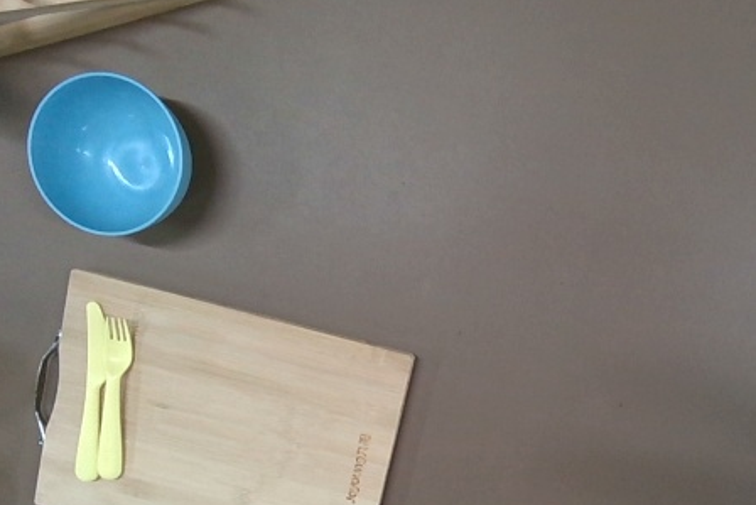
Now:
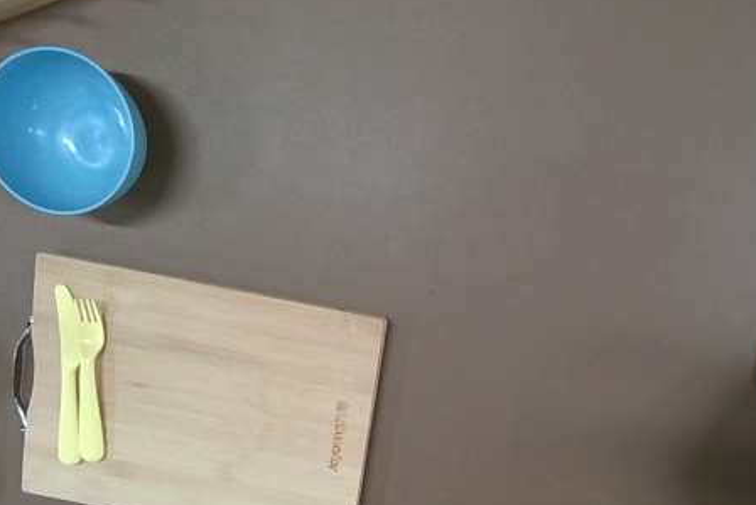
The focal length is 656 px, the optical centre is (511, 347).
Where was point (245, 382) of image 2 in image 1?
[269, 409]
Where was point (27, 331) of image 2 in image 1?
[55, 346]
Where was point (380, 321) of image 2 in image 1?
[408, 357]
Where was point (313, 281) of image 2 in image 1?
[344, 313]
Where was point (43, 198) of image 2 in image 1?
[85, 217]
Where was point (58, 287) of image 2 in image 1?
[90, 305]
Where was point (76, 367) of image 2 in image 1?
[102, 384]
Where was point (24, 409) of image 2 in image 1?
[44, 422]
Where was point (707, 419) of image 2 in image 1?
[722, 472]
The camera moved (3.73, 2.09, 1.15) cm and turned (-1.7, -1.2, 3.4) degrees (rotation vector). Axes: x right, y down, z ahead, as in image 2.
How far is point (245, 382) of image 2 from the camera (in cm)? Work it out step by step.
Same point in image 1: (269, 409)
Lens distortion: small
Without the rotation = (269, 409) rotated by (1.7, 1.2, -3.4) degrees = (289, 403)
Disparity in x = 289 - 245 = 44 px
Pixels from centre = 289 - 511 = -222 px
Depth = (focal length * move right - pixels from centre * move ahead) / disparity = (656 * 3.73 - (-222) * 1.15) / 44 = (2446.88 - (-255.3)) / 44 = 2702.18 / 44 = 61.4 cm
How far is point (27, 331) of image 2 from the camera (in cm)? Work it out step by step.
Same point in image 1: (55, 346)
Lens distortion: small
Without the rotation = (55, 346) rotated by (1.7, 1.2, -3.4) degrees = (75, 353)
Disparity in x = 75 - 27 = 48 px
Pixels from centre = 75 - 511 = -436 px
Depth = (focal length * move right - pixels from centre * move ahead) / disparity = (656 * 3.73 - (-436) * 1.15) / 48 = (2446.88 - (-501.4)) / 48 = 2948.28 / 48 = 61.4 cm
